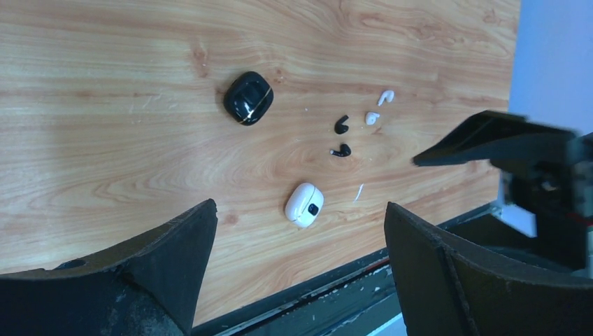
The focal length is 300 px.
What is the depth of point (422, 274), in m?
0.103
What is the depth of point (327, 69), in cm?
39.4
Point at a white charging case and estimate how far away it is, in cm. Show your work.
Pixel: (305, 201)
Endpoints: (293, 221), (316, 188)
Span in the image = √((316 - 293)² + (221 - 188)²) = 40 px
Physical span ≈ 5.1 cm
Depth = focal length × physical span / span in the image = 300 × 5.1 / 40 = 38.2 cm
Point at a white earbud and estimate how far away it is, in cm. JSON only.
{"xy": [371, 115], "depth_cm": 44.3}
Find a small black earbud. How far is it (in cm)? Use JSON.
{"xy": [340, 129], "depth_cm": 41.1}
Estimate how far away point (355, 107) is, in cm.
43.5
